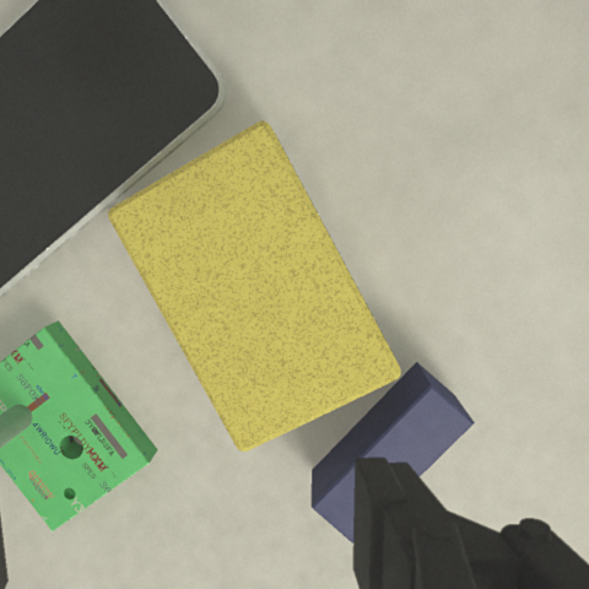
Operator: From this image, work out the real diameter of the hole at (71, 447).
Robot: 10 millimeters.
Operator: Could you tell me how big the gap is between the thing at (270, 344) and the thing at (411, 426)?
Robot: 9 millimeters.
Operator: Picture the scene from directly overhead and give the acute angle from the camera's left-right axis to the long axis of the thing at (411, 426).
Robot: 49°.
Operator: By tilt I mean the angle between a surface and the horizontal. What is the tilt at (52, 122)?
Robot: 0°.
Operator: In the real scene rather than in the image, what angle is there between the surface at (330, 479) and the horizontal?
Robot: 89°.
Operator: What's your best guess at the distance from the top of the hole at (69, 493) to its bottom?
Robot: 4 millimeters.
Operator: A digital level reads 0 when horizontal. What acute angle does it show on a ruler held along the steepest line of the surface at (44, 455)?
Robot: 0°.
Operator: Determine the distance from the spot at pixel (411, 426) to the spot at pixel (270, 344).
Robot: 56 millimeters.
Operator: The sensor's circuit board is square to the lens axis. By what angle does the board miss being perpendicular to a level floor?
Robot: 82°.
